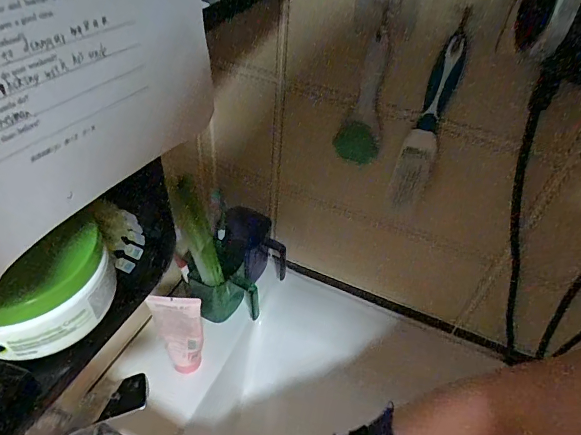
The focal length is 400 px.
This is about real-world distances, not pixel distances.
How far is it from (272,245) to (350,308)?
16.0 centimetres

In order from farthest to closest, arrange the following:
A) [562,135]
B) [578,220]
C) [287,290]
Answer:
[287,290] > [578,220] > [562,135]

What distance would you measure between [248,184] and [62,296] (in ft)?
1.227

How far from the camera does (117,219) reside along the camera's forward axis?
30.1 centimetres

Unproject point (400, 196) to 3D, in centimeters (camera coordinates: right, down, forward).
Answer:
(12.8, -2.5, 46.6)

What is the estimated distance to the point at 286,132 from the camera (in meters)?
0.521

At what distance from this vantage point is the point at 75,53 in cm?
14.0

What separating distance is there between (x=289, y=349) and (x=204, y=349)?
126 millimetres

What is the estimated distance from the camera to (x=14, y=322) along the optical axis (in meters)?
0.222

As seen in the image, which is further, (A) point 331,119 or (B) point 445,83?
(A) point 331,119

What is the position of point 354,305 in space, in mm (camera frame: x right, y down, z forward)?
(100, 138, 627)

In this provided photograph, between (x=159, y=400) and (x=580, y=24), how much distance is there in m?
0.596

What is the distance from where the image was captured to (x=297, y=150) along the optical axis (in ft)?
1.764

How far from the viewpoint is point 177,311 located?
1.449ft

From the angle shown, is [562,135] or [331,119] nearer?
[562,135]

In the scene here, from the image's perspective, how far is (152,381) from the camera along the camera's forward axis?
542 millimetres

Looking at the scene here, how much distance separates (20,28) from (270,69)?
0.350 meters

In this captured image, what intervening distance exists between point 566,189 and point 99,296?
1.375 ft

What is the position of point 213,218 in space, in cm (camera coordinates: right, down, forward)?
(-11.0, 0.2, 57.5)

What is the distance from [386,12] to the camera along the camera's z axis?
30.9 centimetres

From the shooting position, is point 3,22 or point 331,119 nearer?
point 3,22

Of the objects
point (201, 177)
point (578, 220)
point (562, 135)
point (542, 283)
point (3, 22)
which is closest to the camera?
point (3, 22)

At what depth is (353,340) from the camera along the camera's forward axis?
0.601m
